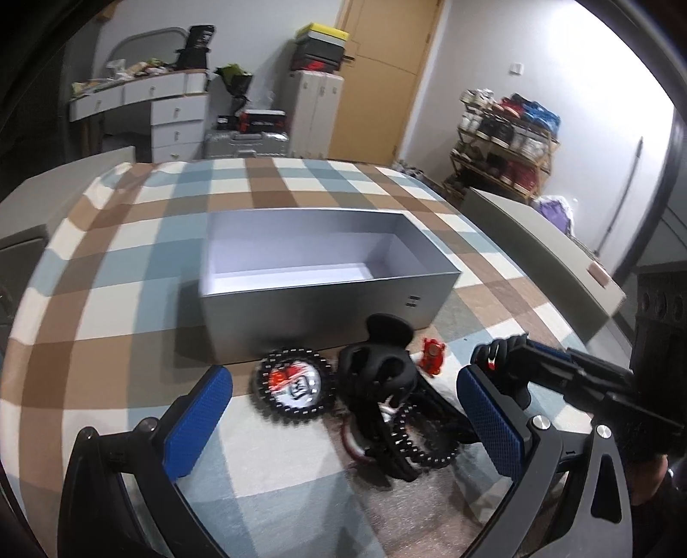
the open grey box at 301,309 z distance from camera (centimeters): 15.2
